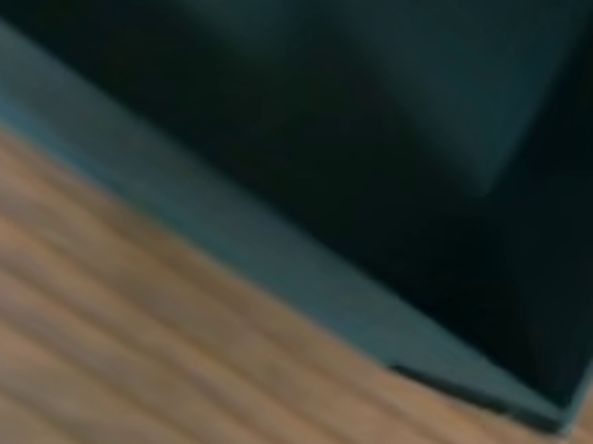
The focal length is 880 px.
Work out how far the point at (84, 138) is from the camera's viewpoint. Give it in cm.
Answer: 19.2 cm
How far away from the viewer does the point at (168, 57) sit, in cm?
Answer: 23.5 cm
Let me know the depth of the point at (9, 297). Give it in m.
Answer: 0.225 m
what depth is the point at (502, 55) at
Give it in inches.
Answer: 11.0 in
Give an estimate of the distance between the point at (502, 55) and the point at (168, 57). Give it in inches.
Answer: 4.2 in
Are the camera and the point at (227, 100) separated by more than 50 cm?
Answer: Nope
